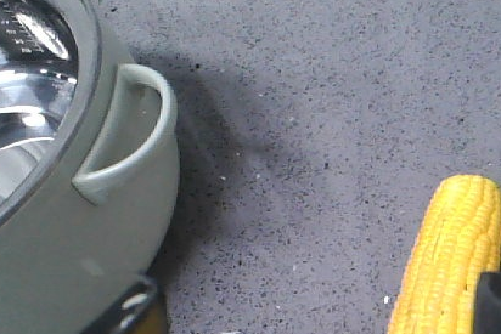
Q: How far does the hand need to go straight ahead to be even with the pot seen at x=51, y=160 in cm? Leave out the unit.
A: 15.4
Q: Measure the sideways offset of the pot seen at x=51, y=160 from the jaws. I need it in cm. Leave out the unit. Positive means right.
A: -11.8
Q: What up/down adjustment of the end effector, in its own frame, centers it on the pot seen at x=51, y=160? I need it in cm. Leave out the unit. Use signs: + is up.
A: -2.6
